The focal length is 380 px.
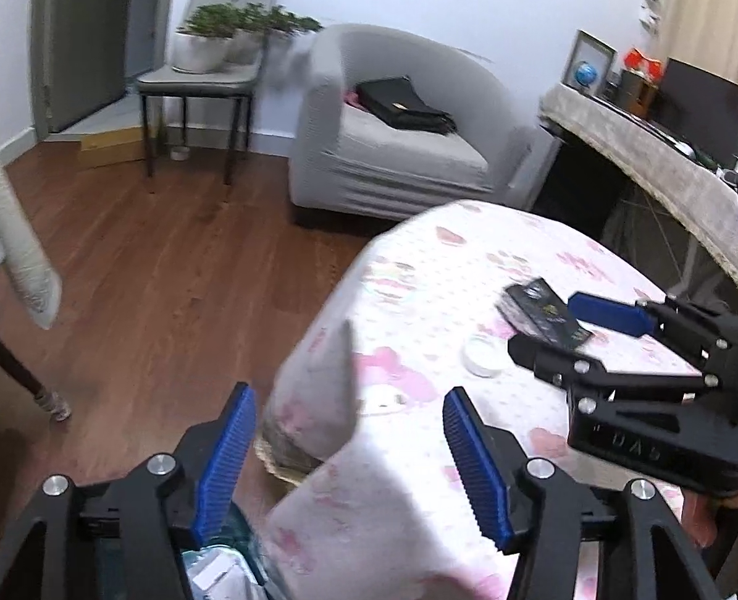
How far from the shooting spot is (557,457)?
0.201 m

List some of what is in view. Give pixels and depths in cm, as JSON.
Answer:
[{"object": "dark bin", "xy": [233, 595], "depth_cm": 42.0}, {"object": "covered sideboard", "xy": [653, 157], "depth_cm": 89.6}, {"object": "small white round lid", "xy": [481, 356], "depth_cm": 24.2}, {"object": "grey armchair", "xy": [401, 150], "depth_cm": 102.4}, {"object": "chair", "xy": [196, 83], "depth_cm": 95.7}, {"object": "black packet", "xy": [536, 302], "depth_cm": 28.1}]

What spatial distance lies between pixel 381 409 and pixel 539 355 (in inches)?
3.47

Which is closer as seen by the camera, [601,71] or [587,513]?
[587,513]

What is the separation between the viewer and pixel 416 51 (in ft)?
4.089

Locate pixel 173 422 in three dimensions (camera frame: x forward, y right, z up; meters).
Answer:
(0.650, -0.383, -0.245)

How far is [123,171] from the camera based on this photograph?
1273 mm

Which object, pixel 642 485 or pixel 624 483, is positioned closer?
pixel 642 485

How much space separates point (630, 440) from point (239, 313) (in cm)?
89.4

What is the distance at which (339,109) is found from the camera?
0.921m

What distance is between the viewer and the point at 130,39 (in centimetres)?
179.7

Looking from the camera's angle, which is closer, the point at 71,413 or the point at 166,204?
the point at 71,413

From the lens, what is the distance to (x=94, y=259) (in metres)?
0.894

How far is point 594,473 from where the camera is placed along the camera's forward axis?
195mm

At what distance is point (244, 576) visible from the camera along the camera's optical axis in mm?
458

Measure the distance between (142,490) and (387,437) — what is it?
142mm

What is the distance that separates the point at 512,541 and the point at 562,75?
1.917 meters

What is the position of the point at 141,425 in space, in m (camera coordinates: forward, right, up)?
(0.622, -0.446, -0.251)
